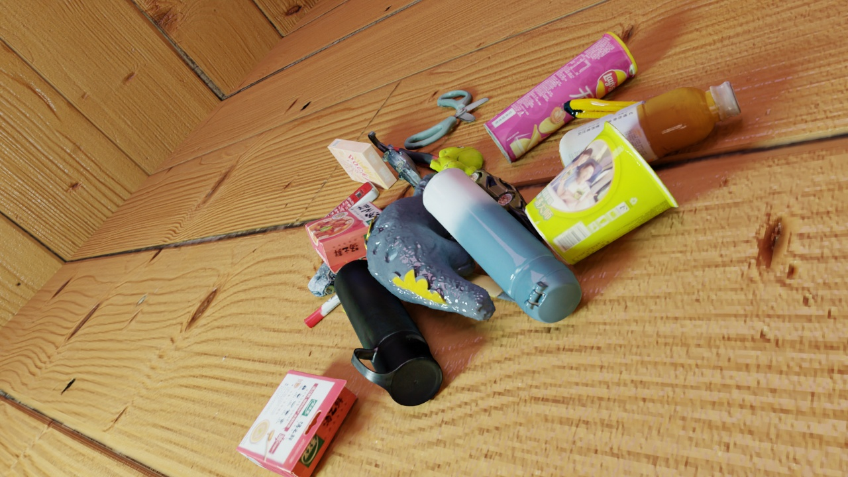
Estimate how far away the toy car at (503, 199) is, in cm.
74.3
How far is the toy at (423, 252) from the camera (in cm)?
76.1
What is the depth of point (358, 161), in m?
1.094
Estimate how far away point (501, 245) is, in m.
0.618
